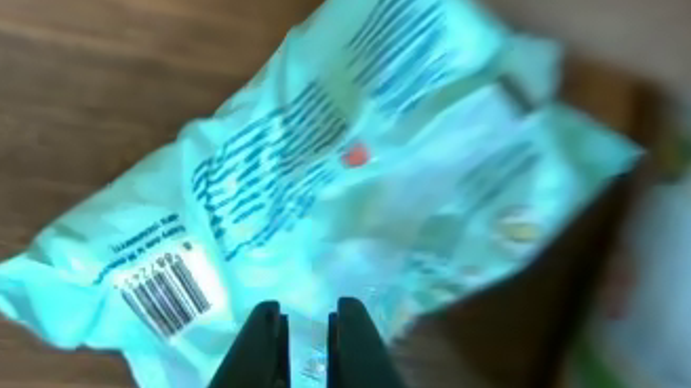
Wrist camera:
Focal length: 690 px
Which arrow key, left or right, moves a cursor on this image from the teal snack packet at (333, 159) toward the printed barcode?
left
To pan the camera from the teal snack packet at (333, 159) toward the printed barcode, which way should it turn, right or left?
left
